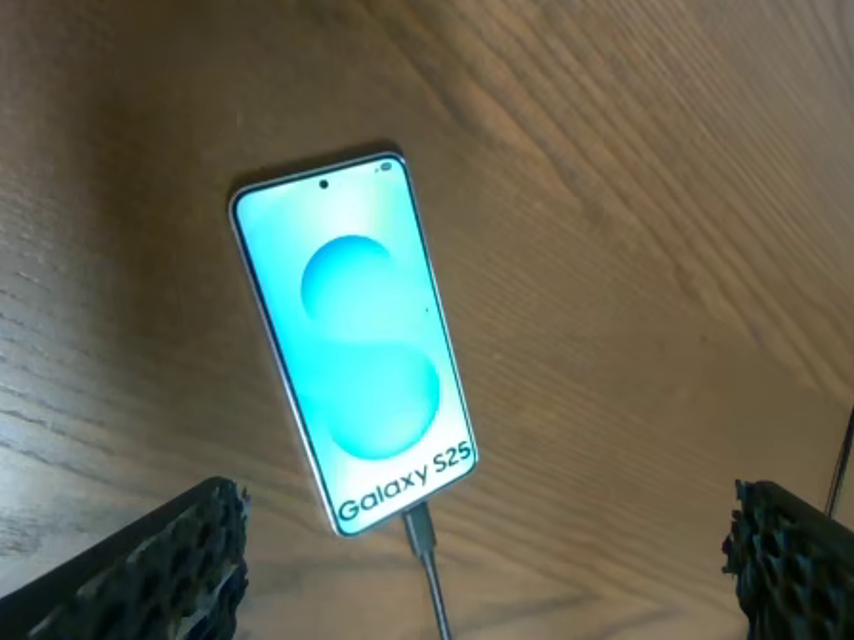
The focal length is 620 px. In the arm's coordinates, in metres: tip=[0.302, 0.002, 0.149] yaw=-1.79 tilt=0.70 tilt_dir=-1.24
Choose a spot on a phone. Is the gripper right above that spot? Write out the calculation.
Phone: at (325, 220)
Going straight down, the gripper lands at: (228, 349)
Error right in the image ≈ 0.034 m
Error up in the image ≈ 0.046 m
Image right, in the arm's axes = (cos(yaw), sin(yaw)) = (cos(-1.79), sin(-1.79)) = (-0.217, -0.976)
Image up, in the arm's axes = (-sin(yaw), cos(yaw)) = (0.976, -0.217)
Move = error right × image right + error up × image up = 0.034 × (-0.217, -0.976) + 0.046 × (0.976, -0.217) = (0.038, -0.043) m
Goal = tip + move = (0.302, 0.002) + (0.038, -0.043) = (0.340, -0.041) m
Distance to move = √(0.038² + (-0.043)²) = 0.057 m
Lined up (within 0.02 m)? 0.057 ≥ 0.02, so no
